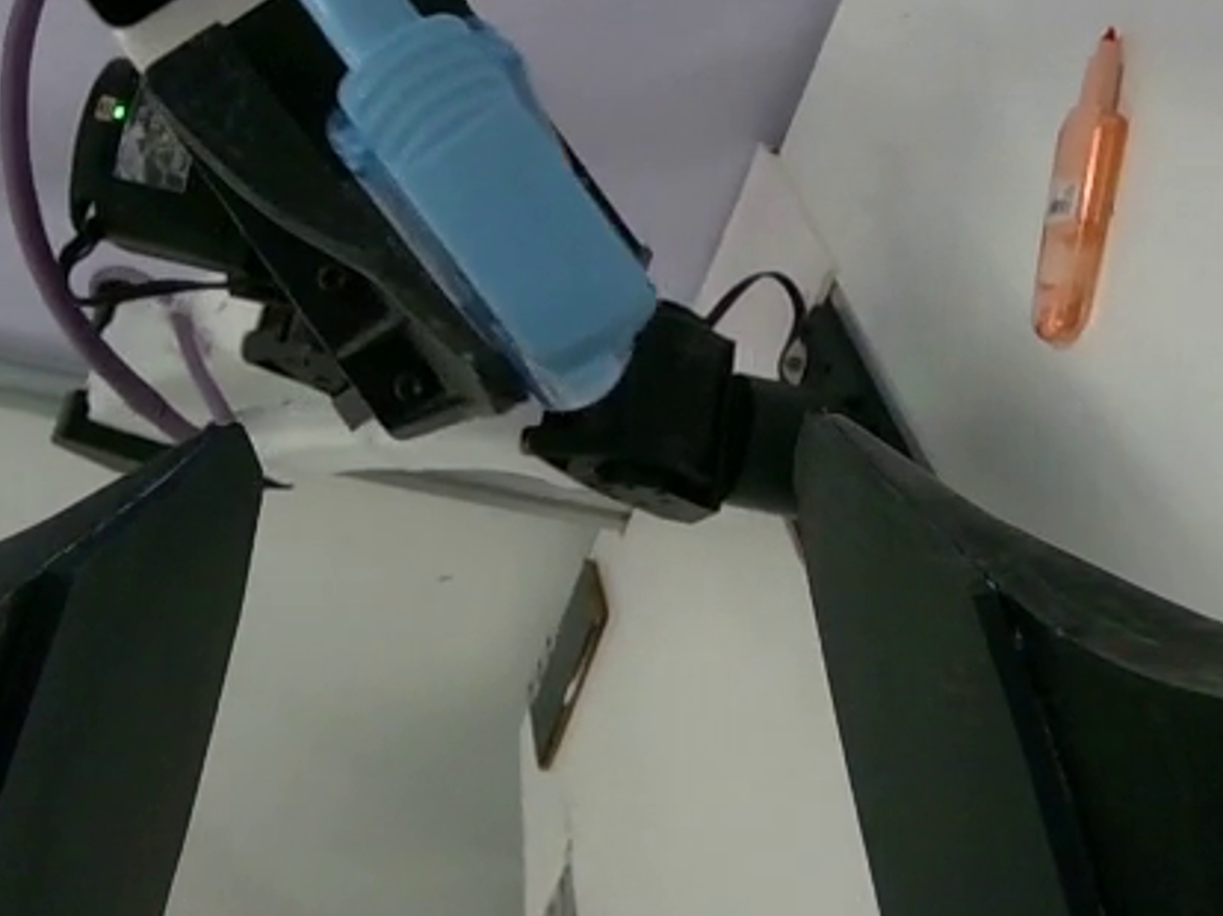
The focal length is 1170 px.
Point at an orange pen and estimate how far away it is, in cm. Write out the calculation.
Location: (1088, 152)
Endpoints: (1051, 345), (1114, 29)
Span in pixels = sqrt((1114 - 1051)^2 + (345 - 29)^2) = 322 px
Physical span ≈ 11.9 cm
Distance from the camera = focal length * physical span / span in pixels = 1170 * 11.9 / 322 = 43.2 cm
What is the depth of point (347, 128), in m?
0.164
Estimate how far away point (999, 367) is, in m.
0.461
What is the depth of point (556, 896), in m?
0.858
